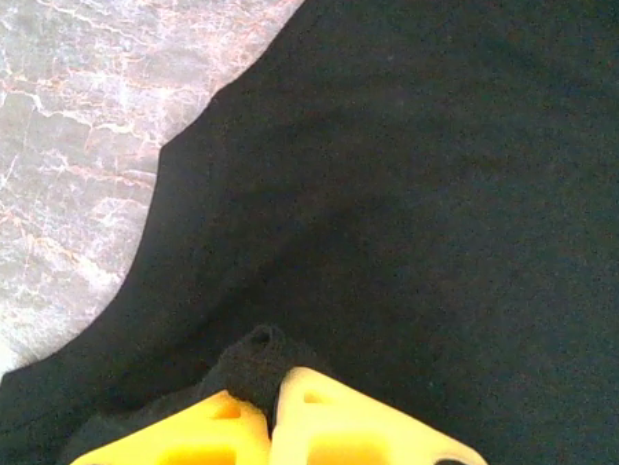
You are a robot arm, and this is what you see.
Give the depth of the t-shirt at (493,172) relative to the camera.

Roughly 0.23 m

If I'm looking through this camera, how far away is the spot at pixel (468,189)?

Roughly 0.23 m

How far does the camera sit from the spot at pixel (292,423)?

Roughly 0.08 m

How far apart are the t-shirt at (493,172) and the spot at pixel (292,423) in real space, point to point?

Roughly 0.18 m

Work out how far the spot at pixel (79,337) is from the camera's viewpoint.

Roughly 0.23 m

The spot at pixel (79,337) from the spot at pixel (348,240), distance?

Roughly 0.12 m

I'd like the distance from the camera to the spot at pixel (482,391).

Roughly 0.23 m

